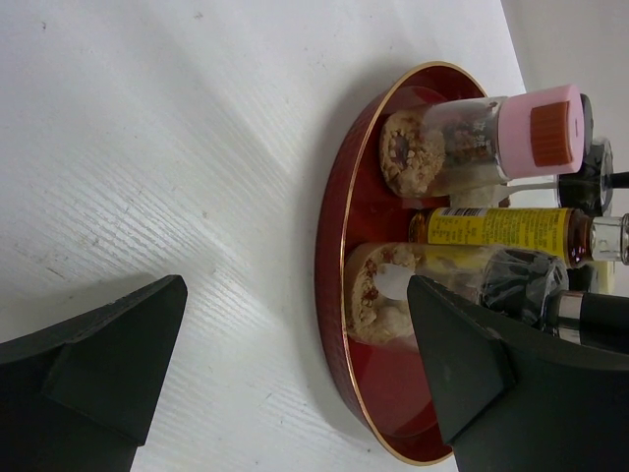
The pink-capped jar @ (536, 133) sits 20 cm from the camera.
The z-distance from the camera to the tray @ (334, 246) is 20 cm.
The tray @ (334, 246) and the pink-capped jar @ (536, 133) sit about 12 cm from each other.
